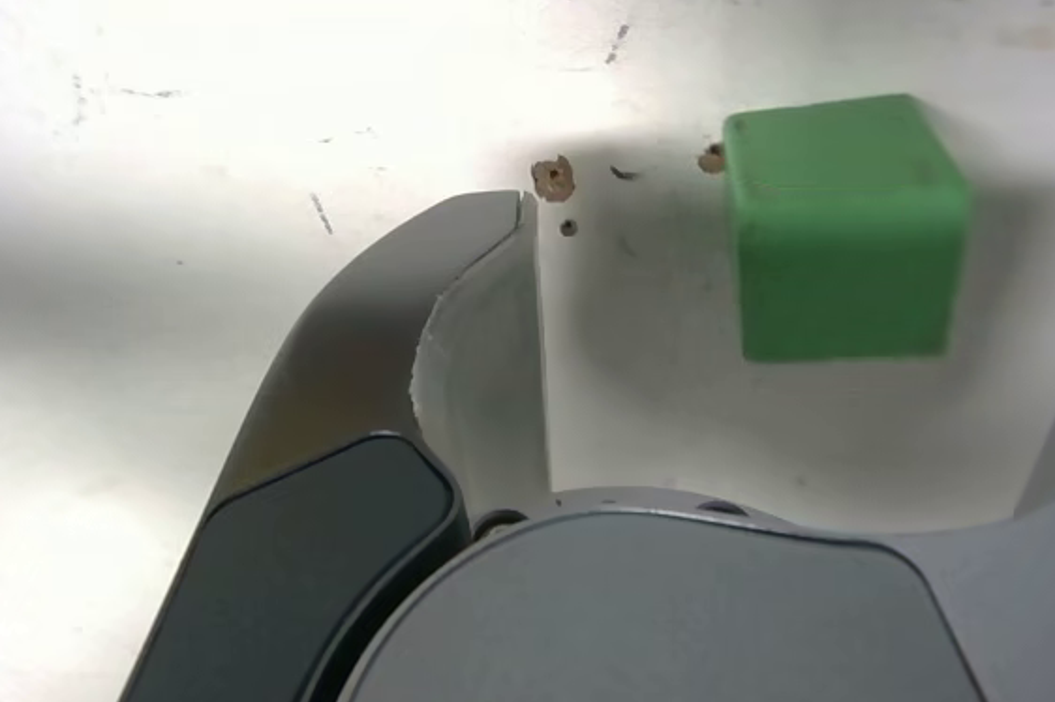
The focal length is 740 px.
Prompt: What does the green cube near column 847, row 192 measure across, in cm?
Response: 3.9 centimeters

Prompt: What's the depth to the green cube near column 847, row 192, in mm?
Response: 129 millimeters

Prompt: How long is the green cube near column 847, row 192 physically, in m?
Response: 0.054 meters

